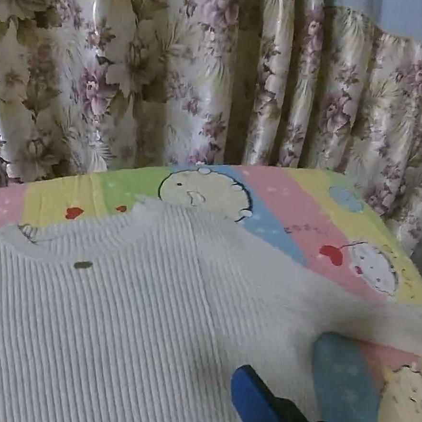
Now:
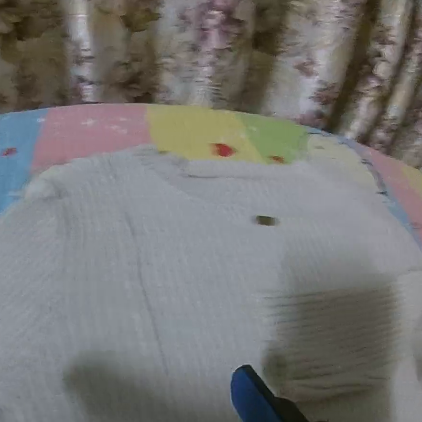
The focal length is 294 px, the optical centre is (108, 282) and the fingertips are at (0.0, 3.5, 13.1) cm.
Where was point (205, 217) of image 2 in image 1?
[35, 272]
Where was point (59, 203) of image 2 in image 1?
out of view
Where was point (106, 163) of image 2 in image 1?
out of view
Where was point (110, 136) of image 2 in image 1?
out of view
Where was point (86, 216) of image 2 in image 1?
out of view
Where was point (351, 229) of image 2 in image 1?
[174, 255]
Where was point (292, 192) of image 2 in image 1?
[115, 237]
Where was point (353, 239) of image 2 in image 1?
[174, 264]
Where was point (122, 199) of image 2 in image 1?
out of view
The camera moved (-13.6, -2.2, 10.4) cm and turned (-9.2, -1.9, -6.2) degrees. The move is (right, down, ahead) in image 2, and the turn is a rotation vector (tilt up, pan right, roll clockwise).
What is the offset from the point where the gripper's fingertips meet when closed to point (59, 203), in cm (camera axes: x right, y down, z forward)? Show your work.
In image 1: out of view, so can't triangulate
Depth ≈ 20.2 cm
Right of the camera ≈ -3.5 cm
Down from the camera ≈ -5.6 cm
Offset = (right, down, depth) - fingertips = (-3.5, -5.6, 20.2) - (0.0, 3.5, 13.1) = (-3.5, -9.1, 7.1) cm
Between the fingers? no
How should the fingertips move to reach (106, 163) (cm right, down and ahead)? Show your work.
In image 1: out of view, so can't triangulate
Depth ≈ 22.6 cm
Right of the camera ≈ -0.1 cm
Down from the camera ≈ -9.7 cm
Offset = (right, down, depth) - fingertips = (-0.1, -9.7, 22.6) - (0.0, 3.5, 13.1) = (-0.1, -13.2, 9.5) cm
Between the fingers? no
